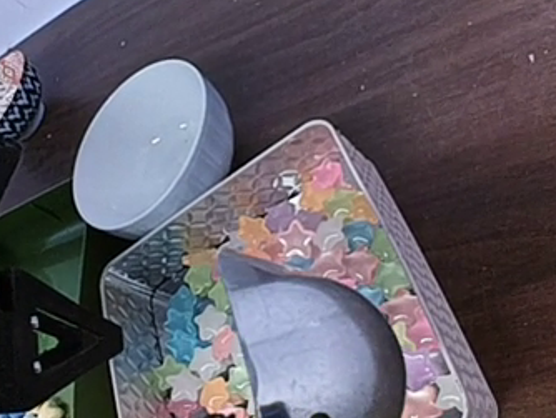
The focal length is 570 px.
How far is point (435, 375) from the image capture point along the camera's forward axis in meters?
0.243

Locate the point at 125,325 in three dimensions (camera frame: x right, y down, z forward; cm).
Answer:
(-9.0, 7.1, 32.5)

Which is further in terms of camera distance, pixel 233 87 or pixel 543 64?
pixel 233 87

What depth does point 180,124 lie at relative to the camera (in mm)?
389

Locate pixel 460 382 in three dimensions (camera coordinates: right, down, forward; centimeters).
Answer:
(7.0, 6.8, 20.5)

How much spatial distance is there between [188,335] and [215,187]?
9.2 cm

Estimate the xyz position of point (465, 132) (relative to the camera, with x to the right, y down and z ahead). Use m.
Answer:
(0.100, -0.039, 0.290)

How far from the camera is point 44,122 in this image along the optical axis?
0.572m

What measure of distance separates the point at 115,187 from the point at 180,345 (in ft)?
0.388

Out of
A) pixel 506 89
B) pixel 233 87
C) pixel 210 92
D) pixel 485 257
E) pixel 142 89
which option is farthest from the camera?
pixel 233 87

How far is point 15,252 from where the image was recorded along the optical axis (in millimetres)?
483

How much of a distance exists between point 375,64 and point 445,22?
52 millimetres

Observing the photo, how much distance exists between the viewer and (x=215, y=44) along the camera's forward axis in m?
0.446

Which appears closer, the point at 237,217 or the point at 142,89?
the point at 237,217

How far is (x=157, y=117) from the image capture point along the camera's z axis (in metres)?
0.390

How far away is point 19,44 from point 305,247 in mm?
615

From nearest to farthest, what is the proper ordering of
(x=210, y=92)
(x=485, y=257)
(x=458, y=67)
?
(x=485, y=257) → (x=458, y=67) → (x=210, y=92)

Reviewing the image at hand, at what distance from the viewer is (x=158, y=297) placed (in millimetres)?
352

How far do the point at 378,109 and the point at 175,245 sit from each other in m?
0.145

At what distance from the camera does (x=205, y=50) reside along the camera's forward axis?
449 millimetres

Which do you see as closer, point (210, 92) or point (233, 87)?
point (210, 92)

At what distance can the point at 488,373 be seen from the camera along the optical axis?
0.779 ft

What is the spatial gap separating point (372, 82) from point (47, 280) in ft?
1.004
